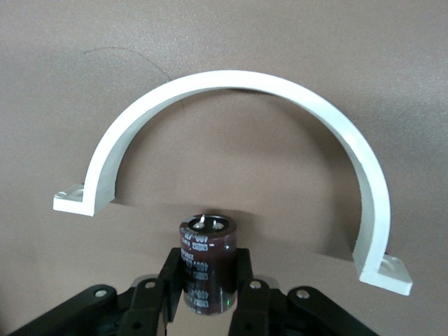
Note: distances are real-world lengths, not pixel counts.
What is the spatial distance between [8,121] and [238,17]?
0.15 meters

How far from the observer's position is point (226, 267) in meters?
0.14

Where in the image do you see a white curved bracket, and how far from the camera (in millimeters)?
[239,79], 121 millimeters

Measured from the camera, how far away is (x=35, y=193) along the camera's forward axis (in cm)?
18.0

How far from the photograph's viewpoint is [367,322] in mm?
175

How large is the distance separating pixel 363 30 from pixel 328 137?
5.4 centimetres

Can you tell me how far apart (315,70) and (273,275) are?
124mm

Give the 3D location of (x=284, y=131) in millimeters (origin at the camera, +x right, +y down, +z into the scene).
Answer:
(32, -21, 148)

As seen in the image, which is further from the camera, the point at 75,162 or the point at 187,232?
the point at 75,162

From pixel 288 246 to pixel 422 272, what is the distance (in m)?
0.08

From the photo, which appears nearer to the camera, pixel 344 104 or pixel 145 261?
pixel 344 104

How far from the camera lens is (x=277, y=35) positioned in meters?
0.14

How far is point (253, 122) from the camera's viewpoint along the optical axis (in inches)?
5.86

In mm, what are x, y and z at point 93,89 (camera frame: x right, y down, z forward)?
(-76, -47, 155)

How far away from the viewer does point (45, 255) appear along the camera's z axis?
0.19 m

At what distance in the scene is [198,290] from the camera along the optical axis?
5.28 inches

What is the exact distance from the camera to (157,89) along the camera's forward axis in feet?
0.42

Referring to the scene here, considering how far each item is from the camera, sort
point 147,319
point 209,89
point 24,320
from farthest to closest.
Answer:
point 24,320
point 209,89
point 147,319
